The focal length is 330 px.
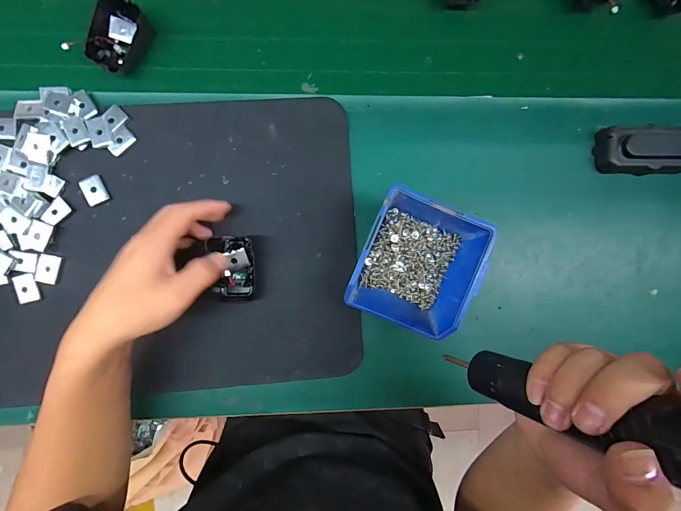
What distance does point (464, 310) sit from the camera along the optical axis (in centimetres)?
30.5

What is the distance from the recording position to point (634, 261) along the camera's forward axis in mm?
380

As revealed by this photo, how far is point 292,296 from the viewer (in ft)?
1.17

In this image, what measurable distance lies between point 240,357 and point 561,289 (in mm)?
366

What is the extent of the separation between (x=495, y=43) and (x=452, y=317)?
315 millimetres

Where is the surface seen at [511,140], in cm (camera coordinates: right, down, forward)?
(19.3, -12.9, 37.2)

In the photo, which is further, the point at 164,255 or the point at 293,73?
the point at 293,73

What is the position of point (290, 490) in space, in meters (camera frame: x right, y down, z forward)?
(-0.047, 0.223, 0.310)

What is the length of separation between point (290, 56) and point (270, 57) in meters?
0.02

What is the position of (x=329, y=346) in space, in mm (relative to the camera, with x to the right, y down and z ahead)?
(-11, 99, 355)

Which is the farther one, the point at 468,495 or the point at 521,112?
the point at 521,112

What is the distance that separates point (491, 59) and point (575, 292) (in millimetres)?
282

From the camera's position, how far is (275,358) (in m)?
0.35

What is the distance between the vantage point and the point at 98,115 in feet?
1.12

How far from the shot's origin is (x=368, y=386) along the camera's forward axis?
383 mm

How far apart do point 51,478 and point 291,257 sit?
26.3cm

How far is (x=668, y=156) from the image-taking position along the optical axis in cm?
35.1

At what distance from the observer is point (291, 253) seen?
356mm

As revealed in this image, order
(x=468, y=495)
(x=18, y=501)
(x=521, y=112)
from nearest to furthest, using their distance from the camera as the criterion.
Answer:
(x=18, y=501) → (x=468, y=495) → (x=521, y=112)

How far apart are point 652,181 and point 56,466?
652mm

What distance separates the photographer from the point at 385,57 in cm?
37.3

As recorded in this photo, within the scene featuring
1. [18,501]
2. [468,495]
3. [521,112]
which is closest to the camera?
[18,501]

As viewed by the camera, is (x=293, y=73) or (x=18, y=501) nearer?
(x=18, y=501)
